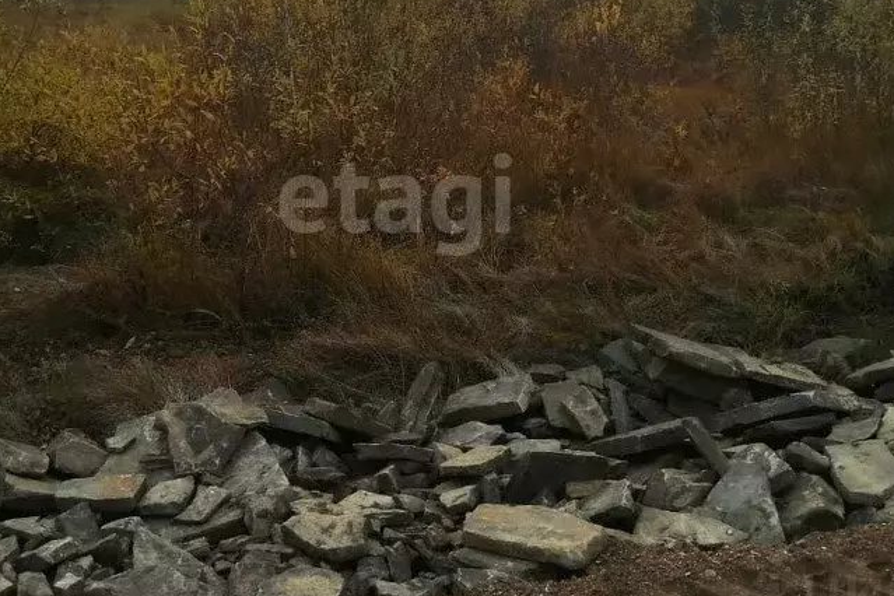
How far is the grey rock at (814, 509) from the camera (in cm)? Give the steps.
Edge pixels: (777, 505), (844, 505)
Physical size: about 24.5 cm
Size in the image = 844 - 777 = 67 px
Focal length: about 1020 px
Distance = focal length * physical size / size in the image = 1020 * 24.5 / 67 = 373.0 cm
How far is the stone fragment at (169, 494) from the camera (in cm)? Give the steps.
Edge pixels: (138, 505), (195, 492)
Physical size: about 21.8 cm
Size in the image = sqrt((195 - 138)^2 + (505 - 492)^2) = 58 px
Distance = focal length * physical size / size in the image = 1020 * 21.8 / 58 = 383.4 cm
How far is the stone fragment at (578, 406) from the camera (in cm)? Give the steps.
Edge pixels: (539, 394), (609, 422)
Physical size: about 33.4 cm
Size in the image = sqrt((609 - 539)^2 + (422 - 394)^2) = 75 px
Distance = focal length * physical size / size in the image = 1020 * 33.4 / 75 = 454.2 cm
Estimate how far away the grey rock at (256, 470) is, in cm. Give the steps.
Edge pixels: (256, 432), (256, 506)
Physical size: about 29.0 cm
Size in the image = 506 - 432 = 74 px
Distance = focal length * physical size / size in the image = 1020 * 29.0 / 74 = 399.7 cm
